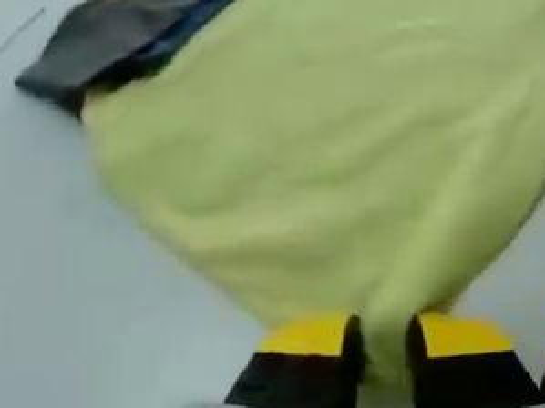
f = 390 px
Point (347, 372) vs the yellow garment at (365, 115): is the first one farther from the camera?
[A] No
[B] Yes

A

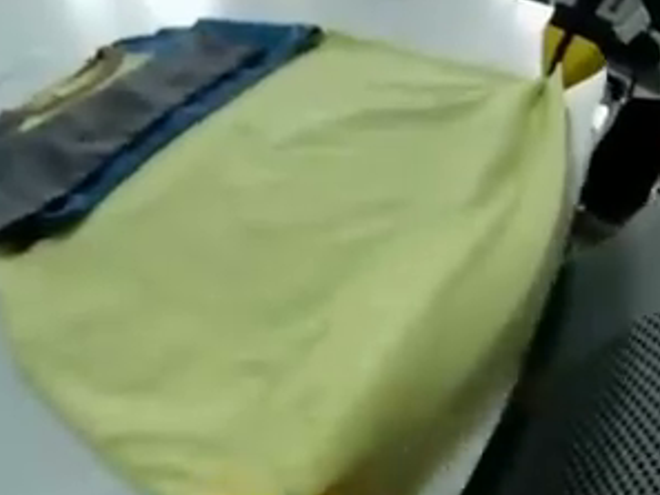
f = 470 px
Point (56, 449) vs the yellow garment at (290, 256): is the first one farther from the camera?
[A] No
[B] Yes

A

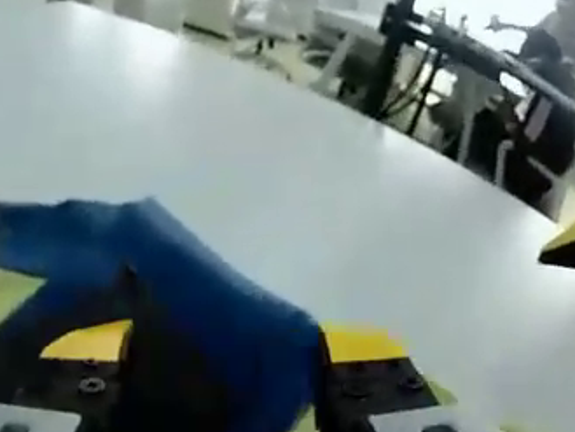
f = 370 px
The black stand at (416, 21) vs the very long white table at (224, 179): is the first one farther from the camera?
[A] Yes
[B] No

A

